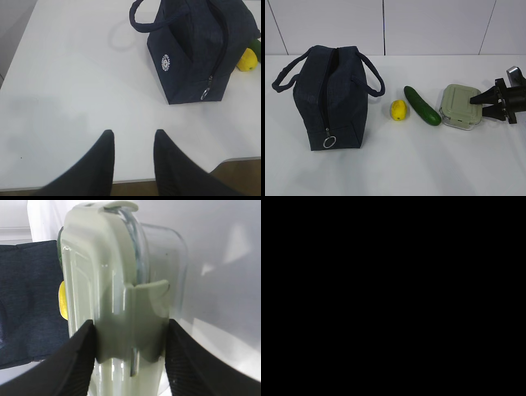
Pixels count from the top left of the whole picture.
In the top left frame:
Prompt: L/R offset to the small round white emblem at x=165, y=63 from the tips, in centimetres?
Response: 6.6 cm to the right

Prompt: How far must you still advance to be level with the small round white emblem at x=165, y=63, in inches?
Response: 11.9 in

